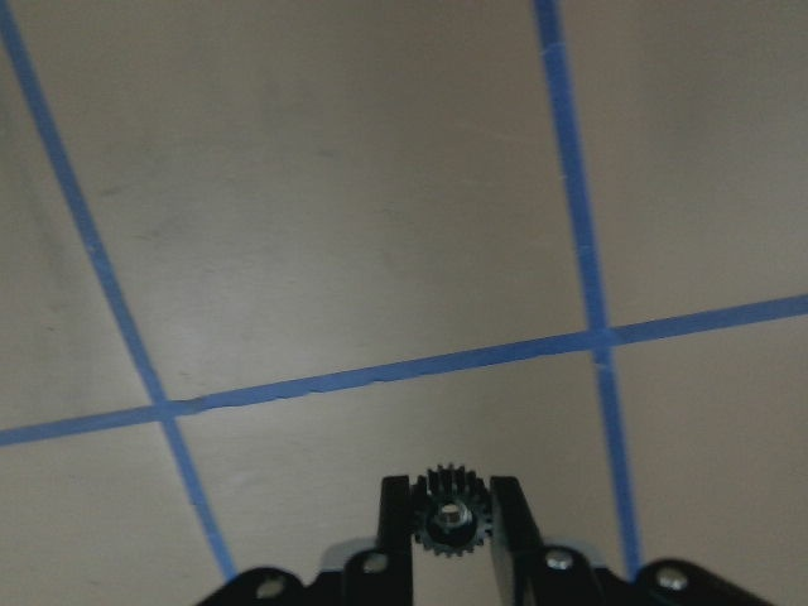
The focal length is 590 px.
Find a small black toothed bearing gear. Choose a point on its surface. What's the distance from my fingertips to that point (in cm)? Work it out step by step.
Where the fingertips would meet: pixel (449, 514), depth ≈ 16.0 cm
Small black toothed bearing gear: pixel (450, 498), depth ≈ 14.4 cm
Ahead = object depth - fingertip depth = 14.4 - 16.0 = -1.6 cm
Right of the fingertips ≈ -0.1 cm
Down from the fingertips ≈ -1.0 cm
Total distance = √(ahead² + right² + down²) = √((-1.6)² + (-0.1)² + (-1.0)²) = 1.9 cm
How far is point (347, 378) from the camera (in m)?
0.313
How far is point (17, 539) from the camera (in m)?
0.371
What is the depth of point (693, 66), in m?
0.250
